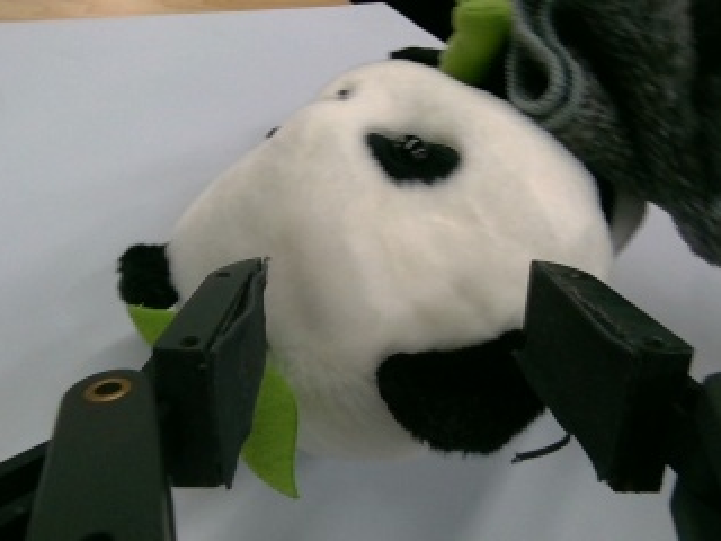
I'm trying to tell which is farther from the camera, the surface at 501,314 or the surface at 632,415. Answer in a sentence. The surface at 501,314 is more distant.
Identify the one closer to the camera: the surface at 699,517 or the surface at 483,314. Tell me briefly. Closer: the surface at 699,517
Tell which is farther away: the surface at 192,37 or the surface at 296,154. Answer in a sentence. The surface at 192,37 sits farther back.
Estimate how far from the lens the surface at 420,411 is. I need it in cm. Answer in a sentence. I'd estimate 13.7 cm.
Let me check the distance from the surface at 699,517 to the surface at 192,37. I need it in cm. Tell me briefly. ~39.7 cm
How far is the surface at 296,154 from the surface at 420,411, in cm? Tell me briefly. Close to 8.2 cm.
